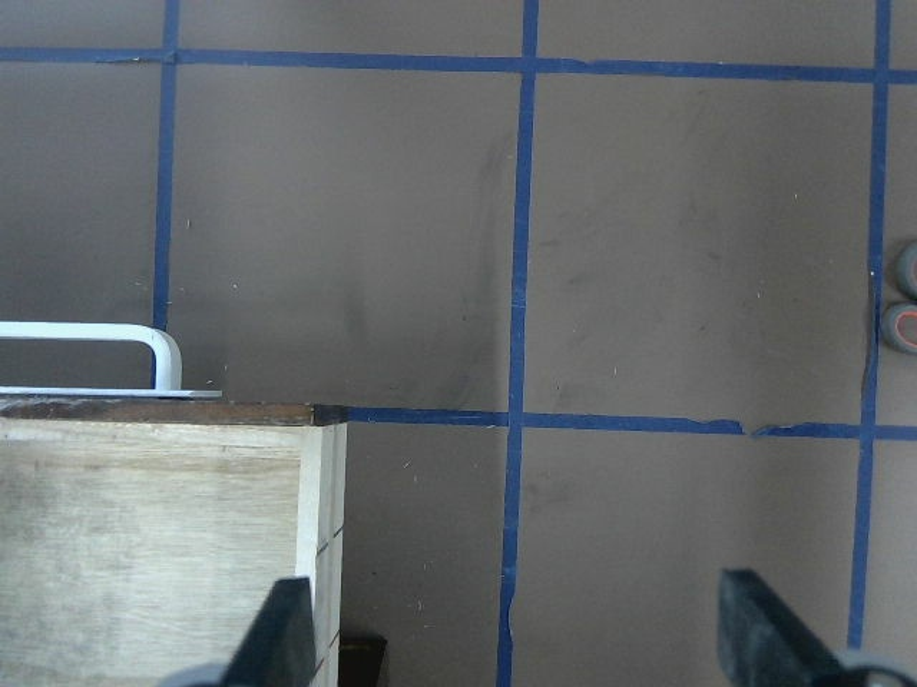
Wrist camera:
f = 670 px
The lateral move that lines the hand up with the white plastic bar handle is 15.1 cm left.
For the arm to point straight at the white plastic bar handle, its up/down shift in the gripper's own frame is 3.8 cm up.
